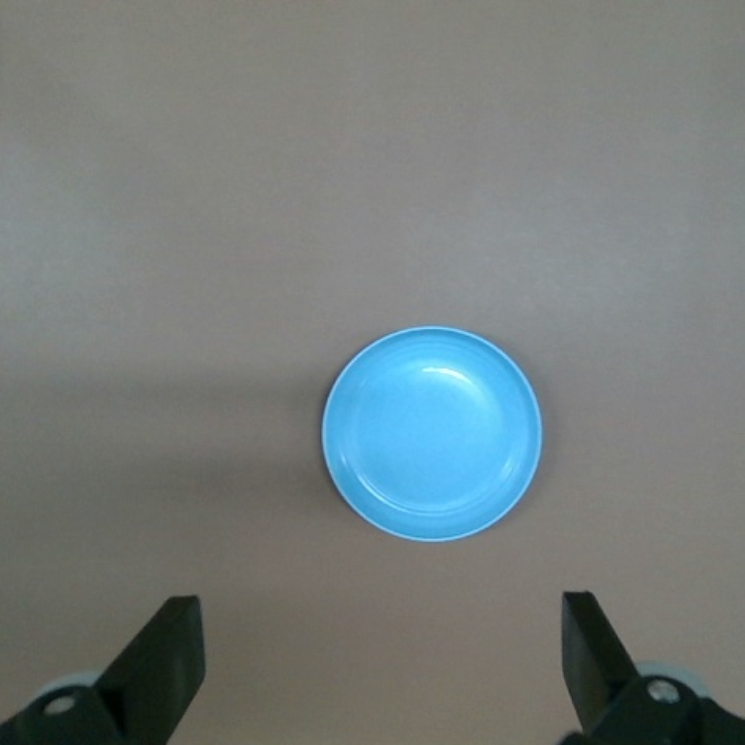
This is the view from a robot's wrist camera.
Give me the width of the blue plate at x=432, y=426, please. (Unit: mm) Roughly is fine. Format: JSON
=> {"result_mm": 197}
What depth does the camera see the blue plate at x=432, y=426 at? (Unit: mm) Roughly is fine. Format: JSON
=> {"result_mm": 570}
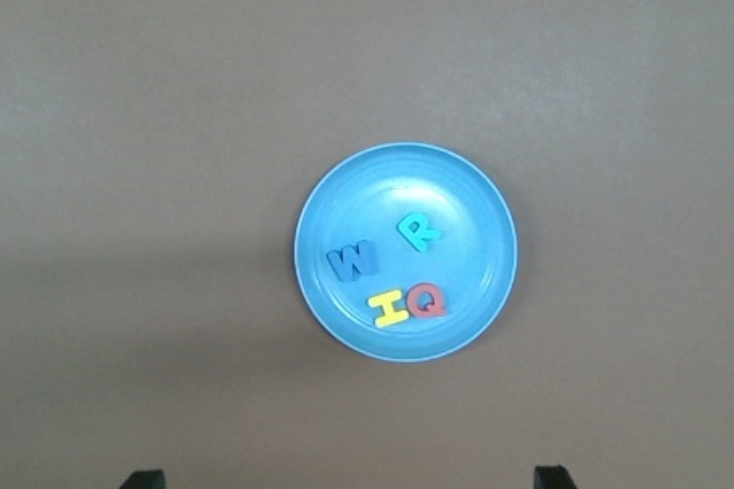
What depth does the camera see the blue plate at x=406, y=251 at? (Unit: mm) Roughly is fine. Format: JSON
=> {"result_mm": 572}
